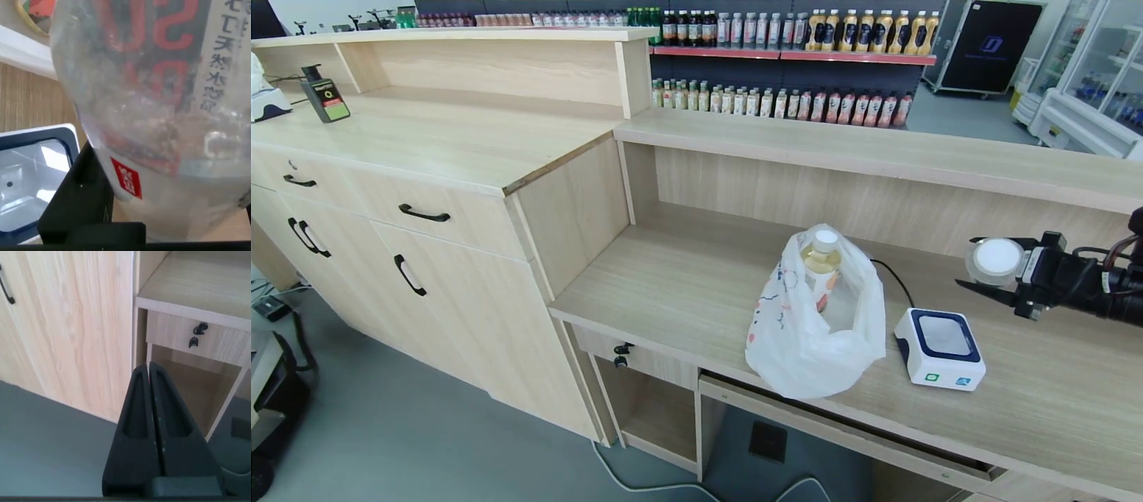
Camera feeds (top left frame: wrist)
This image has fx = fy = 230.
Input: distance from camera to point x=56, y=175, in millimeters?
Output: 234 mm.
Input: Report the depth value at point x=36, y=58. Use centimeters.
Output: 21.6 cm.
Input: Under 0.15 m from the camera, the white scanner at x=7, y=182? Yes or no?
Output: No.
